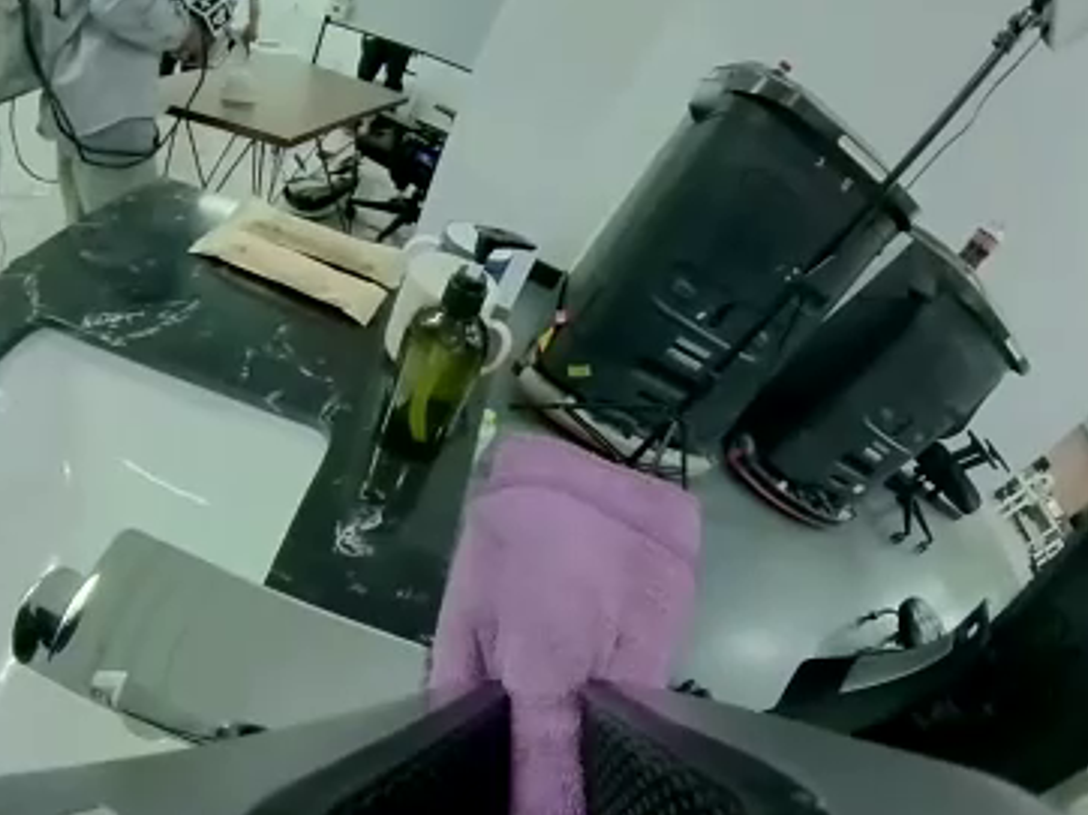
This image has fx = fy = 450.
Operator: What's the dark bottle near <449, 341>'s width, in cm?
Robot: around 5.7 cm
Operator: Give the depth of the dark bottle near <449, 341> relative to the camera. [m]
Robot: around 0.293 m
